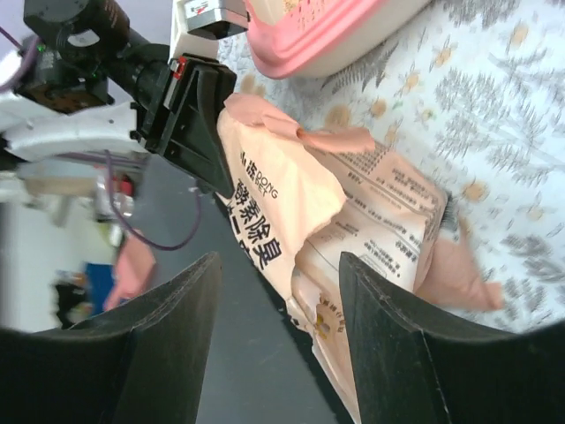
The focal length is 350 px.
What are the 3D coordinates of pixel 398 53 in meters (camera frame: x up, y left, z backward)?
(0.172, -0.123, -0.365)

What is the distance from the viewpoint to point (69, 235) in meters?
2.536

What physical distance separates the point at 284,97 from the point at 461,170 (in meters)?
0.276

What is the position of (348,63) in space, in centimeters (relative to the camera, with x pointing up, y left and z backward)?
(17.3, -7.4, -39.2)

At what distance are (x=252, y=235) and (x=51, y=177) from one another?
36.99 inches

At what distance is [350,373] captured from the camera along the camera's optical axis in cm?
22.5

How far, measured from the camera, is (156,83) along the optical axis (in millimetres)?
325

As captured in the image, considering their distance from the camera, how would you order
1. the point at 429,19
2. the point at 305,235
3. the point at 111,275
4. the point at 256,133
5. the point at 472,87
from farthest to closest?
the point at 111,275 → the point at 429,19 → the point at 472,87 → the point at 256,133 → the point at 305,235

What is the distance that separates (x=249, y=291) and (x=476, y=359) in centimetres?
48.5

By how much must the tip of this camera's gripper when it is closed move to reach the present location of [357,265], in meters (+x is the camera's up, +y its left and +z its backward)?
(0.001, -0.028, 0.026)

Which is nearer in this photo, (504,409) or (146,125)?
(504,409)

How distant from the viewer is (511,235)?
276 mm

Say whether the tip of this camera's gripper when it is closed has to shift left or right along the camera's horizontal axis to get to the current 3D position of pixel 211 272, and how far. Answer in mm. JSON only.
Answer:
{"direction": "left", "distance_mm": 25}

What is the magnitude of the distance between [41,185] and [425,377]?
1157mm

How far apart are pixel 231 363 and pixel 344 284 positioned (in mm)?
457

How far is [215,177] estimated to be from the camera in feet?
1.120

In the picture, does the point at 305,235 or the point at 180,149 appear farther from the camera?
the point at 180,149

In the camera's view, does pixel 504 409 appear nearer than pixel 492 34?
Yes

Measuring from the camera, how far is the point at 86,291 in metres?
2.095

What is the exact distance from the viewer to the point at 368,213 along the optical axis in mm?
267

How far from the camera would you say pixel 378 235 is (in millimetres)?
249

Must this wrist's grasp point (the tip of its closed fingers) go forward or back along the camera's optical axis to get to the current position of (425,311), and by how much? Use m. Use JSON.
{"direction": "back", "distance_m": 0.065}

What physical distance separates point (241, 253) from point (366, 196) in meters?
0.303

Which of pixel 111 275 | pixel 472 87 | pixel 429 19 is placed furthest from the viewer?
pixel 111 275

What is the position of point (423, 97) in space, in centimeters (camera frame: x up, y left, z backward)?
(11.7, -13.9, -34.1)

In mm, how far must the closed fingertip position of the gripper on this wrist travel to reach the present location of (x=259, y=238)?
139

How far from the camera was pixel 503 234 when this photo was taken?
28.0 centimetres
